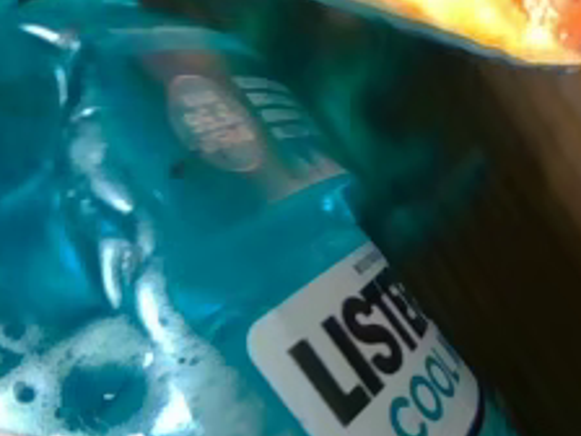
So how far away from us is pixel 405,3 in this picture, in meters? 0.109 m.
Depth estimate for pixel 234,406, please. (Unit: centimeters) 8.1 cm.
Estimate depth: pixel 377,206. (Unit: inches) 5.4 in.
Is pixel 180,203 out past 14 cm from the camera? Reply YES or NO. NO.
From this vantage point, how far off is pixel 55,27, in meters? 0.091 m.
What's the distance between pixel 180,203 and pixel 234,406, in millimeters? 20 mm.
